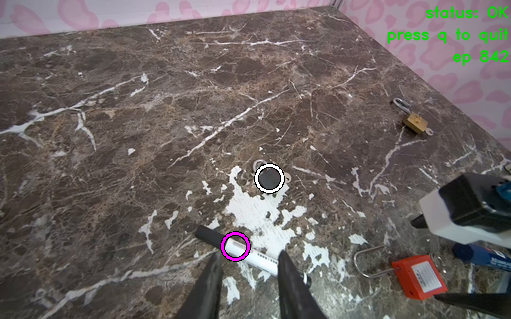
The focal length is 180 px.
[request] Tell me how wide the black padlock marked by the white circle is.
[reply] 3.7 centimetres.
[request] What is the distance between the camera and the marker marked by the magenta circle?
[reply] 20.6 centimetres.
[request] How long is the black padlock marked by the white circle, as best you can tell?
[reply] 5.5 centimetres.
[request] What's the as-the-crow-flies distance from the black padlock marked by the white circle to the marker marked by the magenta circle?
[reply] 9.7 centimetres.
